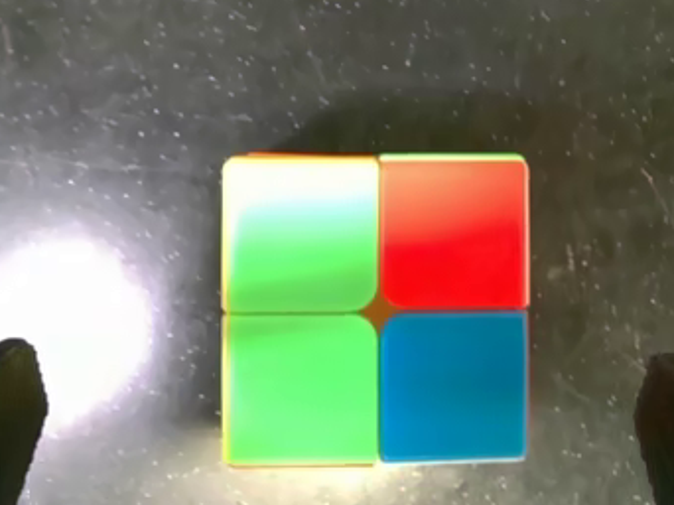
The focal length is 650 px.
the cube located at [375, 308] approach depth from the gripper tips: 6 mm
